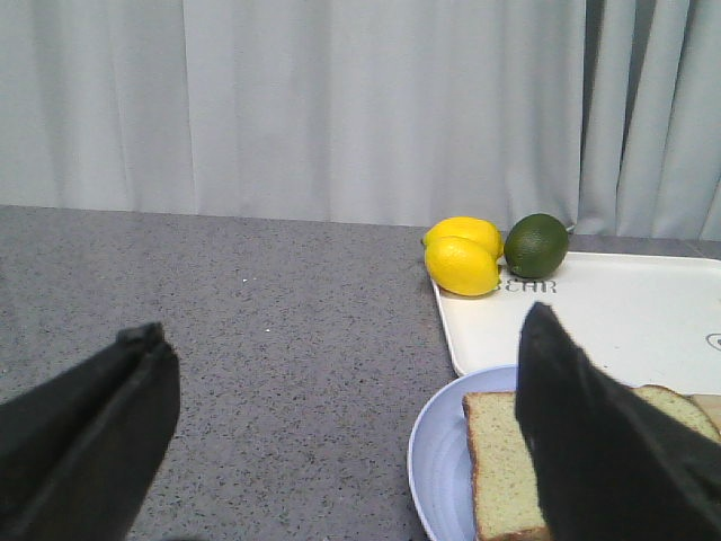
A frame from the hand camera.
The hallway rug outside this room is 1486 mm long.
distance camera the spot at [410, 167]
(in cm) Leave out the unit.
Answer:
74.4
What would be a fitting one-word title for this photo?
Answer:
Food
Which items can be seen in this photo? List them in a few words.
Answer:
Bread, plate, white tray, yellow and green fruits, curtain
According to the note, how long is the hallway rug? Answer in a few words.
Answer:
1486 mm
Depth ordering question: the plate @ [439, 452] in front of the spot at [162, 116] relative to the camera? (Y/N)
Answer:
Y
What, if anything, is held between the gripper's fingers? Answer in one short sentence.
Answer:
The gripper is not holding anything.
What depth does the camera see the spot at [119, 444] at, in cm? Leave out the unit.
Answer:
8.0
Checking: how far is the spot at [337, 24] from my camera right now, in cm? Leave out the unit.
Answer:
67.1
